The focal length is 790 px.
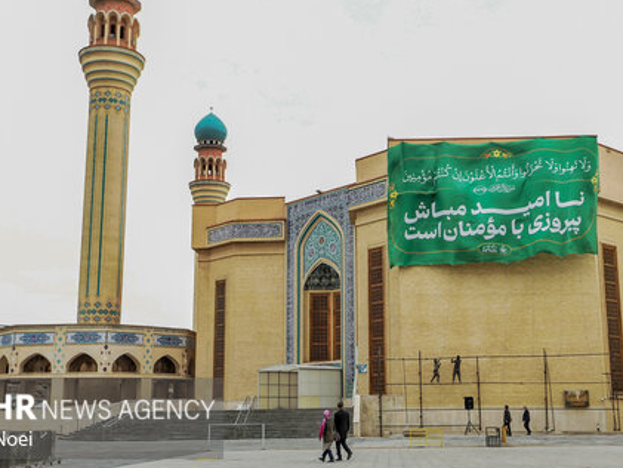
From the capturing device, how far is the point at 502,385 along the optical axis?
27116 millimetres

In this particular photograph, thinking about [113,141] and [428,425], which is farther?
[113,141]

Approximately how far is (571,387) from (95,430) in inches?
693

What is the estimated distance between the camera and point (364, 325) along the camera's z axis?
100 ft

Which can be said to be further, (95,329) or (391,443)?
(95,329)

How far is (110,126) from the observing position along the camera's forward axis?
127 feet

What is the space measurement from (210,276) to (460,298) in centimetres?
1415

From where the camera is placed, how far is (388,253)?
29227 millimetres

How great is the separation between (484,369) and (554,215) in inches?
234

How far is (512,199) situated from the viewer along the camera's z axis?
27.9 metres

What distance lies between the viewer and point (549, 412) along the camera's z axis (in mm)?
26760

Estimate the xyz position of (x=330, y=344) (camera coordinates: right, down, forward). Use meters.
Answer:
(0.82, 4.67, 33.32)

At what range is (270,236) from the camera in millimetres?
35808

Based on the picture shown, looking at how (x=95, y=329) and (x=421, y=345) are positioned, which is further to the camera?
(x=95, y=329)

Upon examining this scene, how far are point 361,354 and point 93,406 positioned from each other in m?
10.7

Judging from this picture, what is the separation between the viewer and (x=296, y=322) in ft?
112

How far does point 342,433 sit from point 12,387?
85.8ft

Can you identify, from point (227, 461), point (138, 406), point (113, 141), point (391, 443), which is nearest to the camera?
point (227, 461)

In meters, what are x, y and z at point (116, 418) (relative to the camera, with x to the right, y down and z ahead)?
(-7.55, 7.14, 30.90)

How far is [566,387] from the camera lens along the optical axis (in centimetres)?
2692

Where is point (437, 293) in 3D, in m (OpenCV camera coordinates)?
(4.54, 2.17, 28.22)

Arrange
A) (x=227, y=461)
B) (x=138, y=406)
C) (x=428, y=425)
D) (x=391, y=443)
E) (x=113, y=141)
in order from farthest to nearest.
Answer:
(x=113, y=141) → (x=138, y=406) → (x=428, y=425) → (x=391, y=443) → (x=227, y=461)

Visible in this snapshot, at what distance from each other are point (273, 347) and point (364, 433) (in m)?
9.02
